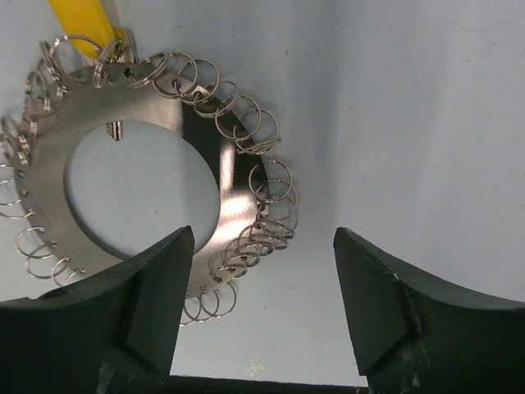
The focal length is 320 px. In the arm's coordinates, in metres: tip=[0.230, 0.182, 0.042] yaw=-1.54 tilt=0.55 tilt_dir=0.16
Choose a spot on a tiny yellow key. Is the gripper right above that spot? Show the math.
Tiny yellow key: pixel (80, 16)
Spot straight below the gripper: (268, 212)
Offset right in the picture ≈ -0.077 m
Offset up in the picture ≈ 0.094 m
Picture right, in the arm's axes = (cos(yaw), sin(yaw)) = (cos(-1.54), sin(-1.54)) = (0.031, -1.000)
Picture up, in the arm's axes = (-sin(yaw), cos(yaw)) = (1.000, 0.031)
Move = offset right × picture right + offset up × picture up = -0.077 × (0.031, -1.000) + 0.094 × (1.000, 0.031) = (0.092, 0.080) m
New position = tip + move = (0.230, 0.182) + (0.092, 0.080) = (0.322, 0.262) m
Length of the move = √(0.092² + 0.080²) = 0.122 m
Lined up (within 0.02 m)? 0.122 ≥ 0.02, so no
